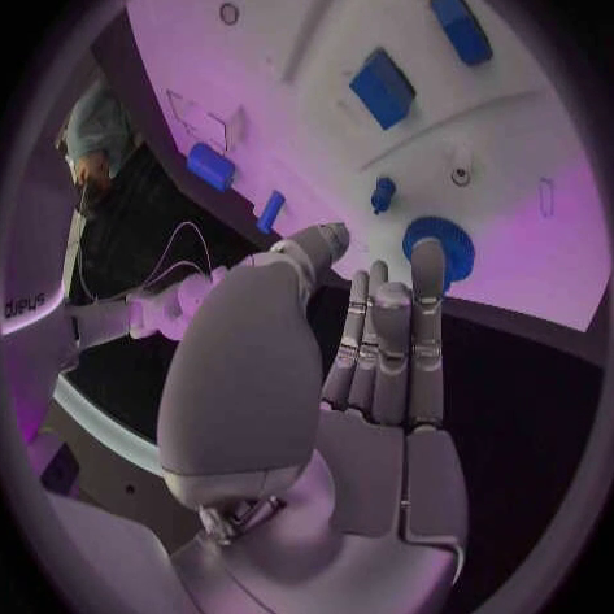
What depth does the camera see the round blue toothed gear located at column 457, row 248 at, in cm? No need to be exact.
In camera coordinates, the round blue toothed gear located at column 457, row 248 has a depth of 9 centimeters.
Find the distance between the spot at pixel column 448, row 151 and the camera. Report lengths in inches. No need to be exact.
The spot at pixel column 448, row 151 has a depth from the camera of 2 inches.
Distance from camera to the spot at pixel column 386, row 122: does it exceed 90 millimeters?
no
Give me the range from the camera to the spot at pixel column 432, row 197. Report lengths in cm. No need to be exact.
In this image, the depth of the spot at pixel column 432, row 197 is roughly 9 centimeters.
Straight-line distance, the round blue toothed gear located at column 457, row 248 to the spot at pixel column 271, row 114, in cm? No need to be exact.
The estimated distance from the spot at pixel column 271, row 114 to the round blue toothed gear located at column 457, row 248 is 15 centimeters.
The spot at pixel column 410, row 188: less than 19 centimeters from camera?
yes
